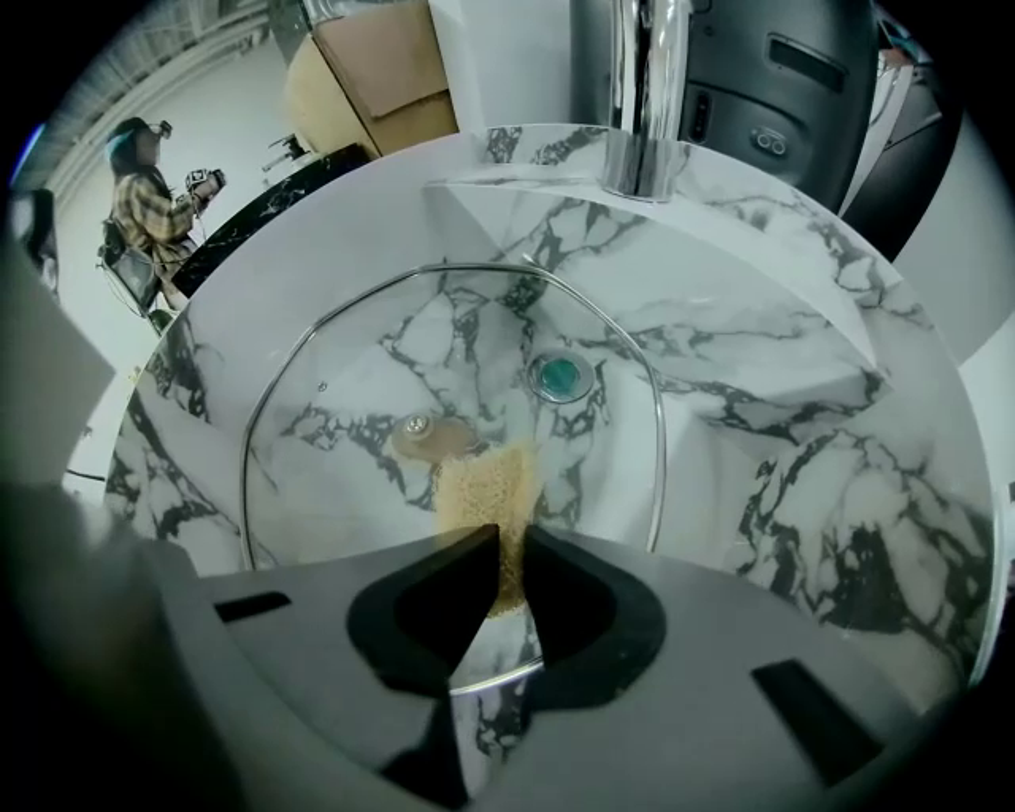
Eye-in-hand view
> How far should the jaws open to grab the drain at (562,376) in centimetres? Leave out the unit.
5.8
